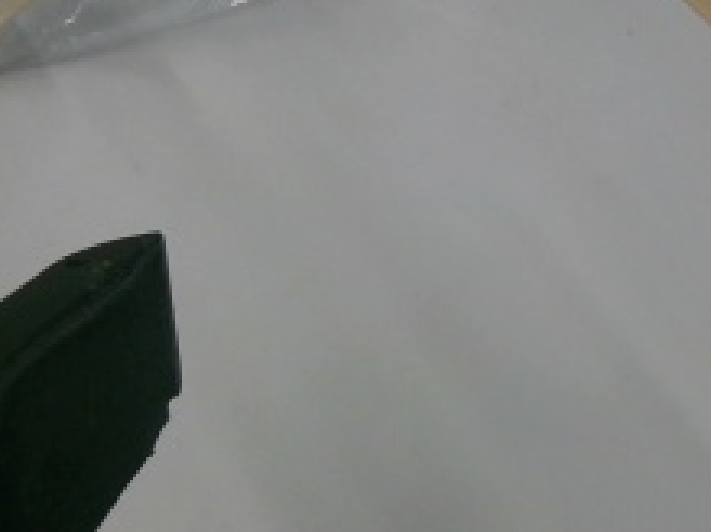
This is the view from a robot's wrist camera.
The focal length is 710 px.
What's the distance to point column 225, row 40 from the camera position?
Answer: 31.6 cm
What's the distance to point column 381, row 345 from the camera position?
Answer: 25.3 cm
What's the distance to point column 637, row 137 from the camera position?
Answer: 30.9 cm
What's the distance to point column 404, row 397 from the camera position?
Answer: 24.4 cm
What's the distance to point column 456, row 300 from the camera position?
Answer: 26.4 cm
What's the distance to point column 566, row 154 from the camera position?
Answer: 30.2 cm
